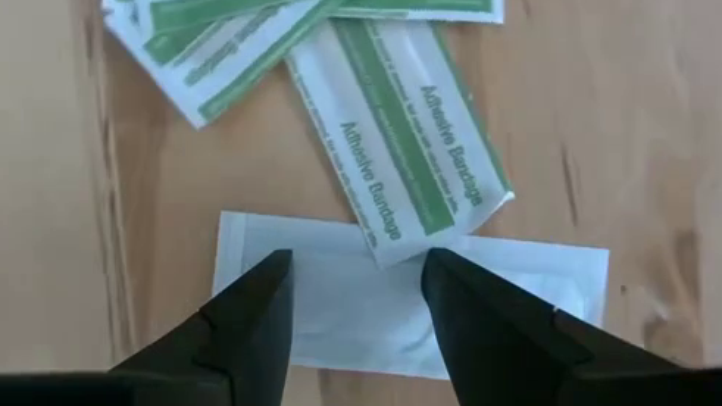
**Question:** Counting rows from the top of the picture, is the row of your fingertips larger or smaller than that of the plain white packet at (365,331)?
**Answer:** smaller

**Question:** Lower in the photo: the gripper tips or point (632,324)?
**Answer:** point (632,324)

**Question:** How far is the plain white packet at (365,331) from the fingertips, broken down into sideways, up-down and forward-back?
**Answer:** left: 0.0 inches, down: 0.6 inches, back: 0.1 inches

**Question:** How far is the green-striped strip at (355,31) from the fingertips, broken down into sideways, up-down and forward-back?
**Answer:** left: 0.1 inches, up: 2.0 inches, forward: 0.5 inches

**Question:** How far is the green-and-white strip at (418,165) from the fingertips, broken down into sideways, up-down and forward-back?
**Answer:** right: 0.4 inches, up: 0.9 inches, forward: 0.2 inches

